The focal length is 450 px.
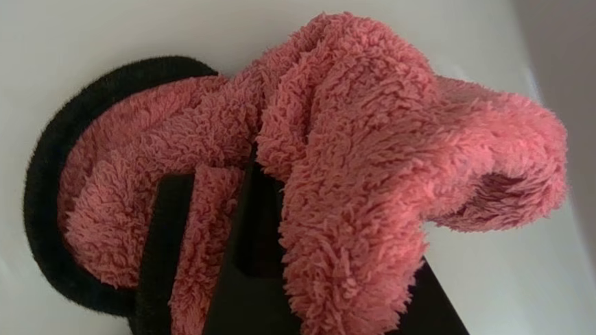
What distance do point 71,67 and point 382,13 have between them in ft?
0.35

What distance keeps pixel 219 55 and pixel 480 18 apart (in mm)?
89

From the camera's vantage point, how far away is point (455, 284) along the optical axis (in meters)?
0.16

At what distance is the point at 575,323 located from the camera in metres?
0.16

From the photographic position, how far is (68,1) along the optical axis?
0.475 feet

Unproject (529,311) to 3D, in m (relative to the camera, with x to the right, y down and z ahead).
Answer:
(0.082, 0.051, 0.163)

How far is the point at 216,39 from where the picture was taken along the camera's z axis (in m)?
0.15

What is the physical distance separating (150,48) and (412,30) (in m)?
0.09

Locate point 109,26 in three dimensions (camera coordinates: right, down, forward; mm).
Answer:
(-65, -49, 147)

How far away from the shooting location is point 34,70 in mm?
142

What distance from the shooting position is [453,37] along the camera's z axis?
154mm

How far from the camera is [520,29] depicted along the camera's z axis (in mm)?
150

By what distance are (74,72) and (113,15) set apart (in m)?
0.02

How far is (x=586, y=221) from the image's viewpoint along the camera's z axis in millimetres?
153

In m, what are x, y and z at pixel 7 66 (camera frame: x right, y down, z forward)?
(-0.097, -0.034, 0.140)

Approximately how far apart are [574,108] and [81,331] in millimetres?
175

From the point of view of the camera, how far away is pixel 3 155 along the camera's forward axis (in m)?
0.14

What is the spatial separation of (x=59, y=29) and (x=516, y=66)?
156 mm
